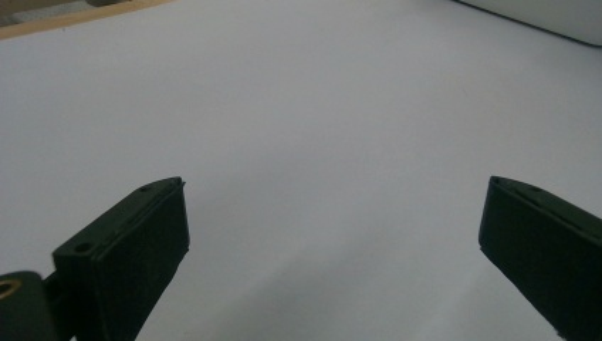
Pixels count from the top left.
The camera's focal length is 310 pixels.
Of point (39, 293) and point (155, 47), the more remote from the camera is point (155, 47).
The depth of point (328, 326) is 12.8 centimeters.
Point (472, 19) has a depth from the camera of 34.1 centimeters.
The distance from the camera to point (135, 290) comes out to 6.7 centimeters.
Point (491, 95) is at a depth of 24.2 centimeters.
Point (480, 26) has a depth from the camera of 32.8 centimeters.
